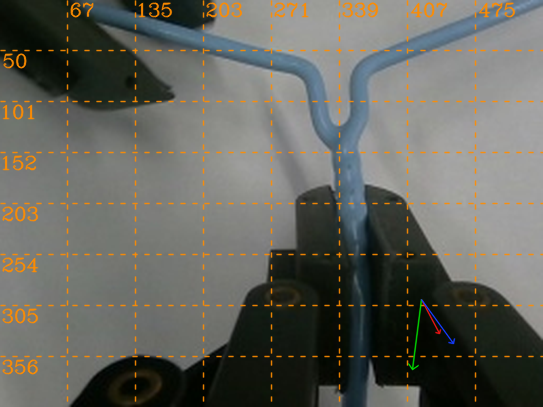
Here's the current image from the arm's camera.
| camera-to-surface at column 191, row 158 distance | 0.129 meters. |
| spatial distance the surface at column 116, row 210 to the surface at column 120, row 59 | 0.042 meters. |
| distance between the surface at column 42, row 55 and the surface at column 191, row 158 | 0.043 meters. |
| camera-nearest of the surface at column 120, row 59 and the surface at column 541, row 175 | The surface at column 120, row 59. |
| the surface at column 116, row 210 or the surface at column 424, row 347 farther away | The surface at column 116, row 210. |
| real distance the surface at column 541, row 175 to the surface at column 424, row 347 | 0.083 meters. |
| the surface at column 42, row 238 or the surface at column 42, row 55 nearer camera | The surface at column 42, row 55. |
